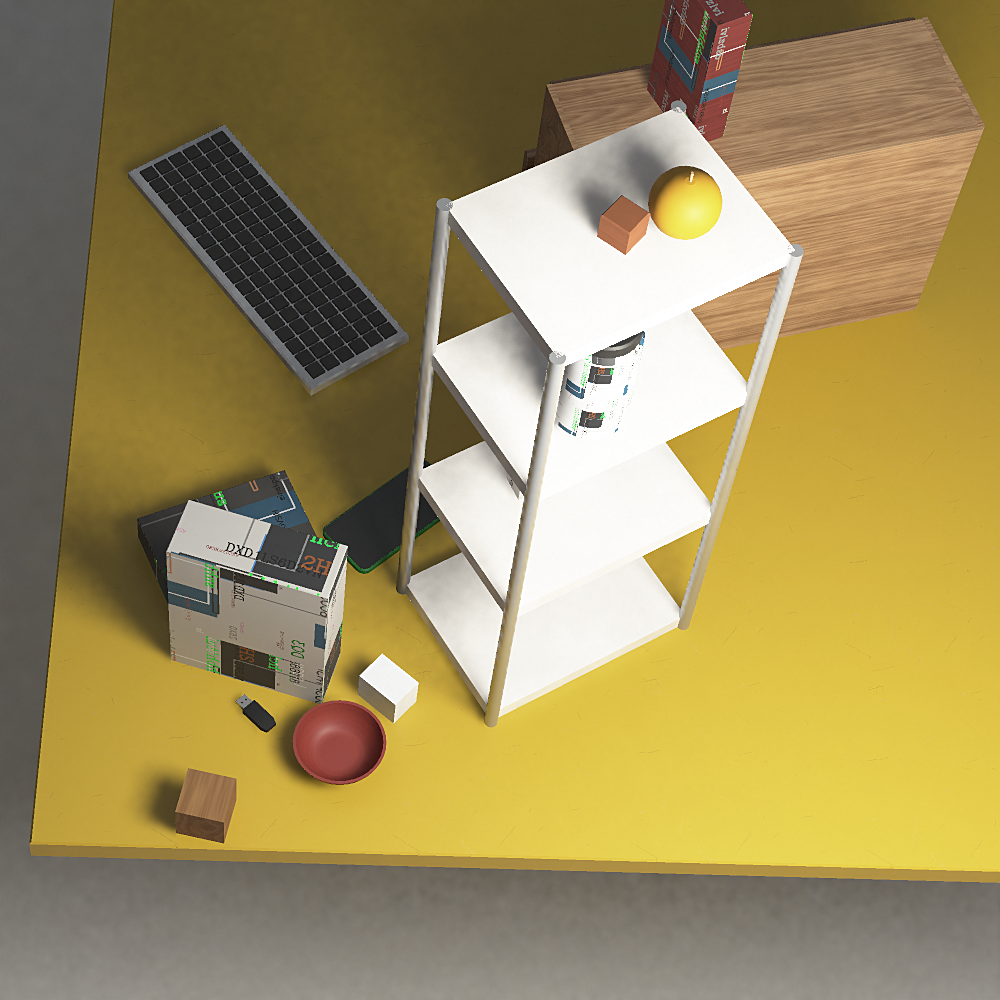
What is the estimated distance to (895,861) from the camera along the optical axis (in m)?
2.454

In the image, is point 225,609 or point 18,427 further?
point 18,427

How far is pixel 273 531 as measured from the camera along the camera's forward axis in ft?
7.704

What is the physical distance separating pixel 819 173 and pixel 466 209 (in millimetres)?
613

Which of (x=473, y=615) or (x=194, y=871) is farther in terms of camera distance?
(x=194, y=871)

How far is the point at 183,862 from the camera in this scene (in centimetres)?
330.1

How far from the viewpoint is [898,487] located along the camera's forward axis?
106.01 inches

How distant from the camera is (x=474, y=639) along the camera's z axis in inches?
99.44

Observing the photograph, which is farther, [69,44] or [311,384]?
[69,44]

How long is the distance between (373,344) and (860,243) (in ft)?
1.746

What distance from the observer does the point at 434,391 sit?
8.880 ft

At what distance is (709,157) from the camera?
82.85 inches

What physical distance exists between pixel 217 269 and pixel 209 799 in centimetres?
65.7

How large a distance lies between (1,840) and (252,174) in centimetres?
101.1

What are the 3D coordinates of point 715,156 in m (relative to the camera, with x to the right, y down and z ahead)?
(0.181, -0.288, 2.106)

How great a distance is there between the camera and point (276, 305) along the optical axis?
8.952ft

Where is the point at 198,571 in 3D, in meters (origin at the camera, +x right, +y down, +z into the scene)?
(-0.281, 0.067, 2.341)

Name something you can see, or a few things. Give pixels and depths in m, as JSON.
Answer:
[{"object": "block", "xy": [387, 688], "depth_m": 2.462}, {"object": "USB stick", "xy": [256, 713], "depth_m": 2.471}]
